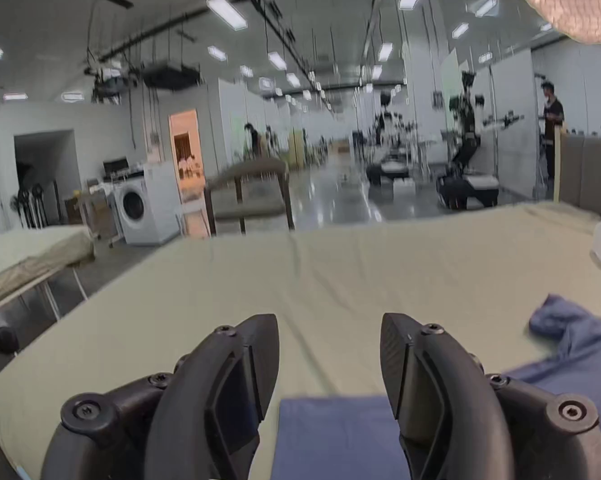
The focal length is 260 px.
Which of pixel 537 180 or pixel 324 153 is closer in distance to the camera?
pixel 537 180

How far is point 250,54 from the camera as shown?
6464mm

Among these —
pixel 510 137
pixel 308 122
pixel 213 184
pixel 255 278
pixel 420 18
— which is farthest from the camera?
pixel 308 122

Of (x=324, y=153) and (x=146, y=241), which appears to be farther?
(x=324, y=153)

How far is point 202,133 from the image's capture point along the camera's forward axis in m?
6.767

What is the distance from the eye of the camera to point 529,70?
1.515m

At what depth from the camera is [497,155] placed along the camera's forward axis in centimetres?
272.6

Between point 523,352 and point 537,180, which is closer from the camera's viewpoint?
point 523,352

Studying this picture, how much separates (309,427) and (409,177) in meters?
4.111

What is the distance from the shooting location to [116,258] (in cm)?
237.2

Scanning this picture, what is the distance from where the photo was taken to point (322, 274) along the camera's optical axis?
71.7 centimetres

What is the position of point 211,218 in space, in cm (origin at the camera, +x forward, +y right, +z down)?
(174.9, -63.3, -14.1)

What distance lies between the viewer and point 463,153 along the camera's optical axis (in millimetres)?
2289

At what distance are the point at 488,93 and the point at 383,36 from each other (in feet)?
15.189

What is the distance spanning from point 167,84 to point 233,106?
210.2 centimetres

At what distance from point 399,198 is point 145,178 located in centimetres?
308.8

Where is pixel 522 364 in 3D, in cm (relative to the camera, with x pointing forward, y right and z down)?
(28.4, 35.4, 22.7)

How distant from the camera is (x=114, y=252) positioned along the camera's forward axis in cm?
255.8

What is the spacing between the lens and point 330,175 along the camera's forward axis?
19.091ft

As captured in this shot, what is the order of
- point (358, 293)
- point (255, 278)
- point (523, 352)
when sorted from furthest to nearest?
point (255, 278) → point (358, 293) → point (523, 352)

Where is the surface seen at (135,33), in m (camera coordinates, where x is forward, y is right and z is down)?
(4.671, -5.017, -5.571)

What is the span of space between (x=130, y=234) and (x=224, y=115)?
5.195 metres

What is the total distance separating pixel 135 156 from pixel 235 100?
355.5 centimetres
